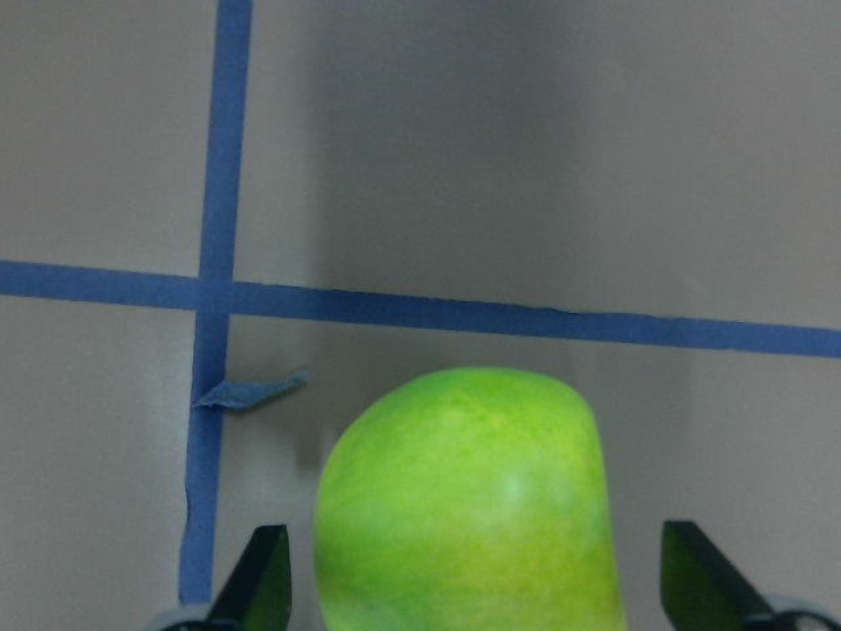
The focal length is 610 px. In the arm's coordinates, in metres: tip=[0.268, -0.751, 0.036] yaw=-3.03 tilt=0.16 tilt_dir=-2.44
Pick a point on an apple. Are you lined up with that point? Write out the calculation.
Apple: pixel (468, 506)
Going straight down, the gripper lands at: (471, 536)
Gap right in the image ≈ -0.008 m
Gap up in the image ≈ 0.020 m
Image right, in the arm's axes = (cos(yaw), sin(yaw)) = (cos(-3.03), sin(-3.03)) = (-0.994, -0.111)
Image up, in the arm's axes = (-sin(yaw), cos(yaw)) = (0.111, -0.994)
Move = gap right · image right + gap up · image up = -0.008 · (-0.994, -0.111) + 0.020 · (0.111, -0.994) = (0.010, -0.019) m
Goal = tip + move = (0.268, -0.751) + (0.010, -0.019) = (0.278, -0.770) m
Length of the move = √(0.010² + (-0.019)²) = 0.021 m
Lined up (within 0.02 m)? 0.021 ≥ 0.02, so no
